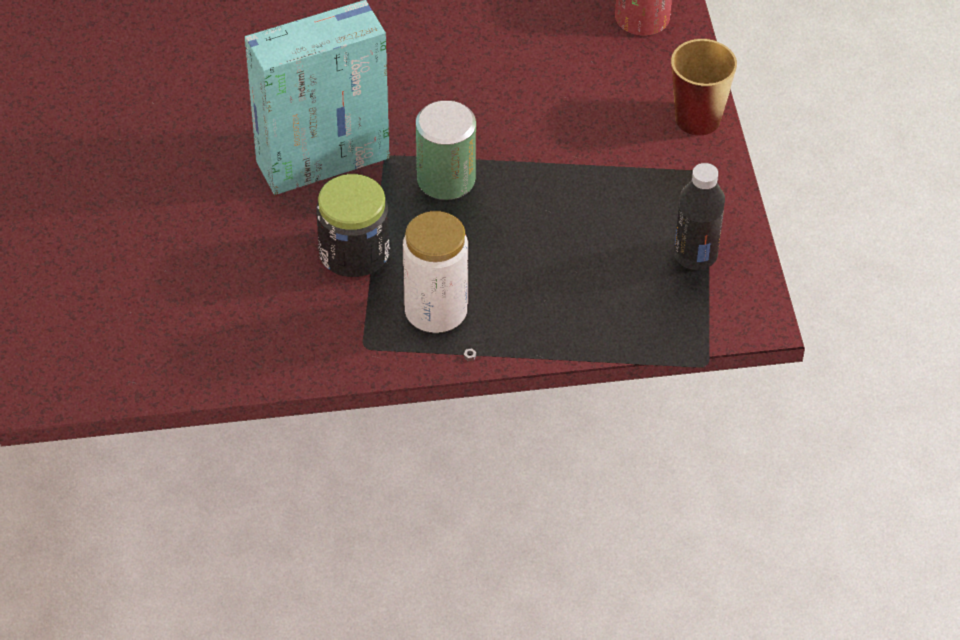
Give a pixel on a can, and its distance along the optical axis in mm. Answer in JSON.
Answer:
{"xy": [446, 149], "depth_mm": 2968}

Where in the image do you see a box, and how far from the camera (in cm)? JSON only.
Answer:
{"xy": [319, 96], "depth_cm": 294.9}

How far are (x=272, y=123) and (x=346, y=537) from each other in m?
0.946

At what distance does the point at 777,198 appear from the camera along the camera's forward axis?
4148 mm

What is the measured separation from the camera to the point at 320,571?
3.660 m

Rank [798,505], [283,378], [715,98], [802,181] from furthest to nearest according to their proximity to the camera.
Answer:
1. [802,181]
2. [798,505]
3. [715,98]
4. [283,378]

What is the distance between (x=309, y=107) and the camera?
2955 mm

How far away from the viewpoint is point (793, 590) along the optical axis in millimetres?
3645

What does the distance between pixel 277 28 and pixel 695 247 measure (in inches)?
22.54

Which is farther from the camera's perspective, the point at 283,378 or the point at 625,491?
the point at 625,491

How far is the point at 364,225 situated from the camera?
9.485 feet

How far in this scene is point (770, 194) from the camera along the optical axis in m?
4.153

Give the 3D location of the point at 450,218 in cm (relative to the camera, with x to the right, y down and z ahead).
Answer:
(-3.5, -11.9, 283.1)

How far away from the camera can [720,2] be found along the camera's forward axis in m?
4.454

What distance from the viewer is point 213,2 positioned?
10.722ft

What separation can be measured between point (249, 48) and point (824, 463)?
4.355 ft

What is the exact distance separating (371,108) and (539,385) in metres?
0.416

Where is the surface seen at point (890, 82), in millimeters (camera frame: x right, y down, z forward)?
(735, -425, 4326)

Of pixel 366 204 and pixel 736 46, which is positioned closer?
pixel 366 204
